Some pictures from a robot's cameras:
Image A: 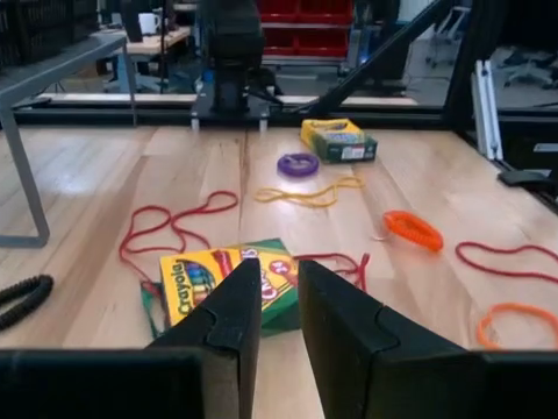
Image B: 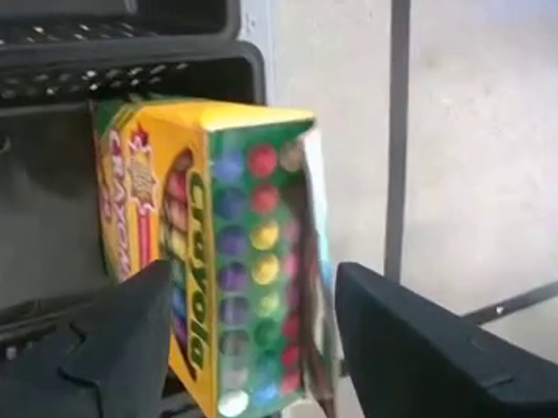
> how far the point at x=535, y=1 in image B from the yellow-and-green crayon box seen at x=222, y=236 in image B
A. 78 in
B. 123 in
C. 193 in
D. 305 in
A. 78 in
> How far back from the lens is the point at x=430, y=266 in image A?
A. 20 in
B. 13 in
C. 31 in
B. 13 in
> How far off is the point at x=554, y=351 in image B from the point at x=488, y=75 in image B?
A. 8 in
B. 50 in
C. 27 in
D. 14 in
B. 50 in
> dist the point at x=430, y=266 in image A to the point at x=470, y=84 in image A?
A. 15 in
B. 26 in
A. 15 in
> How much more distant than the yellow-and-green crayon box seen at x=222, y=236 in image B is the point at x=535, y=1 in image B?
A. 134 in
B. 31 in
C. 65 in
C. 65 in
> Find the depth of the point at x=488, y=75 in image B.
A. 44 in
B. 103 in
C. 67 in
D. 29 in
C. 67 in
